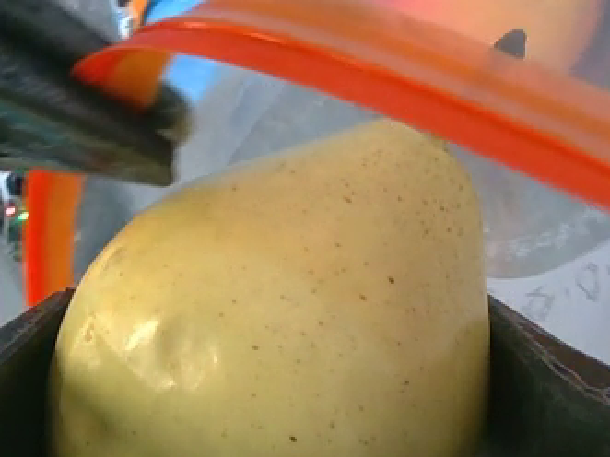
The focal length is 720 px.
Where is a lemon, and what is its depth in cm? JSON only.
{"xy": [271, 328], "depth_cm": 9.3}
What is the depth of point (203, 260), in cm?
9.9
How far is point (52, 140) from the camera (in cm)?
10.6
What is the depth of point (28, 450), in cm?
10.9
